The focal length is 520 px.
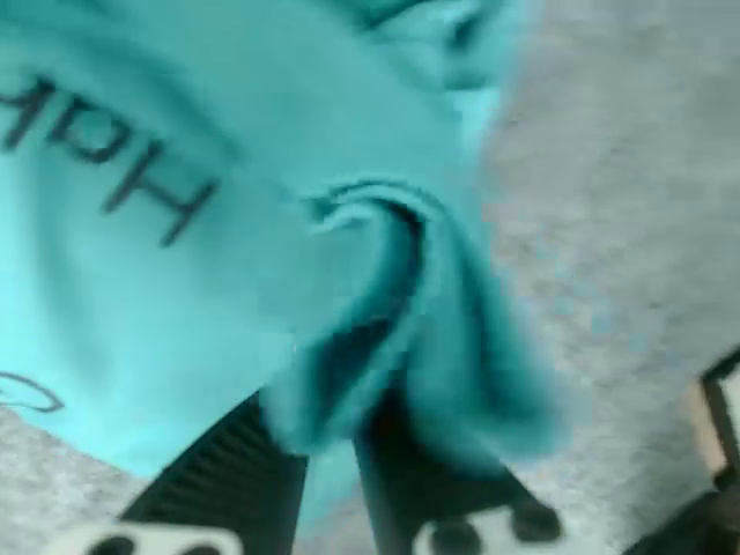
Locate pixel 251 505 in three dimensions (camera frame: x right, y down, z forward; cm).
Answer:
(-1.8, 3.8, 8.6)

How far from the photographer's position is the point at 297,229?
0.117 meters

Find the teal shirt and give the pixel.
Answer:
(175, 290)

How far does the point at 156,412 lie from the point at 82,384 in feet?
0.068

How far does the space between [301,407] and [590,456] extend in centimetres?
12.8

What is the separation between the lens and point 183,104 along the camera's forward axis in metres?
0.103

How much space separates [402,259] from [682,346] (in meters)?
0.091

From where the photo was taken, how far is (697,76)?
0.099 meters

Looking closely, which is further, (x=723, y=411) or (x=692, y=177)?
(x=723, y=411)

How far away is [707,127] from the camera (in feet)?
0.346

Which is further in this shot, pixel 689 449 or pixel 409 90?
pixel 689 449

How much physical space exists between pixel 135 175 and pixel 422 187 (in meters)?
0.060

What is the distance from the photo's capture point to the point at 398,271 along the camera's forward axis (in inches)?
4.66

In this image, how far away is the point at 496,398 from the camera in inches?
4.67

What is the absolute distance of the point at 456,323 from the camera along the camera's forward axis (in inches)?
4.75

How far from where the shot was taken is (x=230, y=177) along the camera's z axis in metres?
0.111

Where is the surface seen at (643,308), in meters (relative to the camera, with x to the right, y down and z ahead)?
(0.075, 0.009, 0.140)
